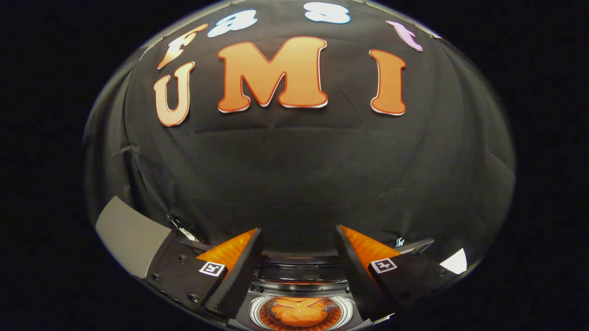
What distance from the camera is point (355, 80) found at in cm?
40.3

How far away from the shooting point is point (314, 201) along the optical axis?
2.161 feet

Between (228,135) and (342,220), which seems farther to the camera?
(342,220)

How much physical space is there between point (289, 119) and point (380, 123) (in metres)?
0.344

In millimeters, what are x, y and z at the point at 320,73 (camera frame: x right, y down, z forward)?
(75, -366, 397)

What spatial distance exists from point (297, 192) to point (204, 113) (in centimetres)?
54.6

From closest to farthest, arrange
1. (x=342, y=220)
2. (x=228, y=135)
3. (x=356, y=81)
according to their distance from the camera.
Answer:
1. (x=356, y=81)
2. (x=228, y=135)
3. (x=342, y=220)

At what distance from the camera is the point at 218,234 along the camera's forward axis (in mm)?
861

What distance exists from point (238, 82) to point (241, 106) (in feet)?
0.352

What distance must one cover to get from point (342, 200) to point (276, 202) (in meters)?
0.309

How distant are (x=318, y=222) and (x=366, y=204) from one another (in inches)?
10.73

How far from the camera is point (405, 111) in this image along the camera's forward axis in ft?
1.446

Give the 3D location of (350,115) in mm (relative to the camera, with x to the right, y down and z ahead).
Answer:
(183, -215, 471)

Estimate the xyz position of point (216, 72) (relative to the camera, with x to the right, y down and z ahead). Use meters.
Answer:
(-0.307, -0.414, 0.370)

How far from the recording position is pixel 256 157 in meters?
0.555

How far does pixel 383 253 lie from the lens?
0.080m

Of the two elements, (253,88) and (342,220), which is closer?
(253,88)

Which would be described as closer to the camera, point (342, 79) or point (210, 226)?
point (342, 79)

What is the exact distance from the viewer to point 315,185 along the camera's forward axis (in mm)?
614

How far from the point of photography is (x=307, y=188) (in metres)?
0.623

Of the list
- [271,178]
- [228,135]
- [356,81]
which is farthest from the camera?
[271,178]

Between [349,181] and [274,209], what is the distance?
37.7cm

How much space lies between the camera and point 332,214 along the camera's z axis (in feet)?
2.301
